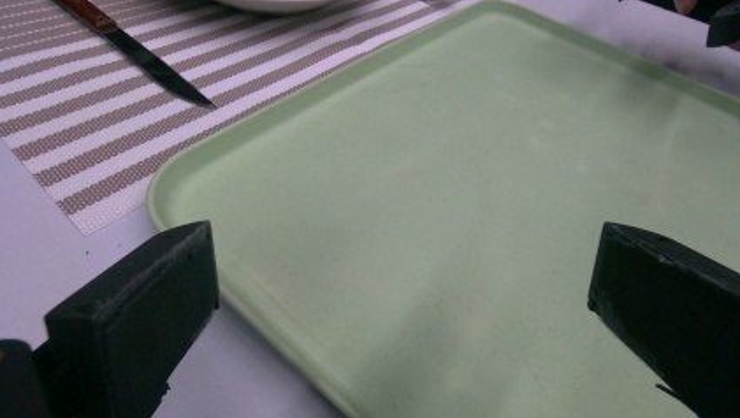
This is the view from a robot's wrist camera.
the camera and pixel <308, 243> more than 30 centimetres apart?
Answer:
No.
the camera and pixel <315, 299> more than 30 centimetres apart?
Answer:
No.
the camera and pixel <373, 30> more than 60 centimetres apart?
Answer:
No.
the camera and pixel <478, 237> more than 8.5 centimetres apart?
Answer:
Yes.
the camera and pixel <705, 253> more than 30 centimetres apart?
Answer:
No.
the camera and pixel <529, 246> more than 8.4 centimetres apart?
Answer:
Yes.
